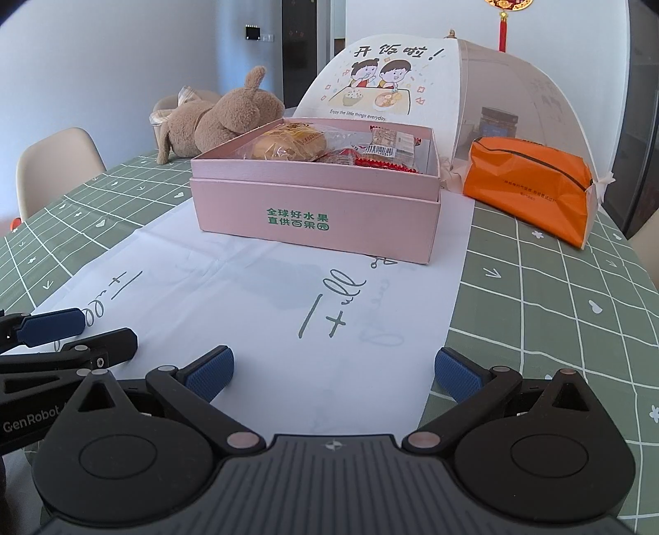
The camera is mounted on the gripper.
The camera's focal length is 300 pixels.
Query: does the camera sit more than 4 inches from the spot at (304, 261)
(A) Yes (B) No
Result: A
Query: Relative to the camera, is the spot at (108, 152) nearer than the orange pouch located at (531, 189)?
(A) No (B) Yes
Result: A
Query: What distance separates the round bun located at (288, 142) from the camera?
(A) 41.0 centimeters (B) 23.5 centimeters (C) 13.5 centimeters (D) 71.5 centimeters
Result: B
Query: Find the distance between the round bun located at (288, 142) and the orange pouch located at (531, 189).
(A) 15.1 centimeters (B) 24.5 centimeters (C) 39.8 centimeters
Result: B
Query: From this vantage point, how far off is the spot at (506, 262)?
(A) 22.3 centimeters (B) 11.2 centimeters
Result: A
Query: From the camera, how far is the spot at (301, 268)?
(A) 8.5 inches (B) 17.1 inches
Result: A
